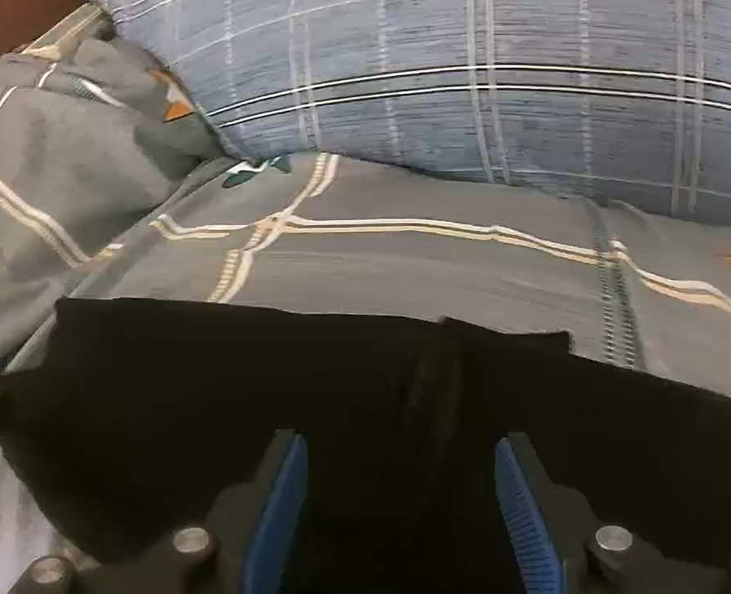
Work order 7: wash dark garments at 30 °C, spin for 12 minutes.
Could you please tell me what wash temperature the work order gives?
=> 30 °C
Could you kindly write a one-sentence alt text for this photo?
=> A robot gripper with blue-lined fingers reaches toward a black cloth on grey patterned bedding.
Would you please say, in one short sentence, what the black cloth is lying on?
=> The black cloth is lying on a grey fabric with white and tan lines.
Camera distance of the point near (387, 405)?
=> About 193 millimeters.
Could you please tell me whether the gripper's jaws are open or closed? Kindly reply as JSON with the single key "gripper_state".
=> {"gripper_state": "open"}
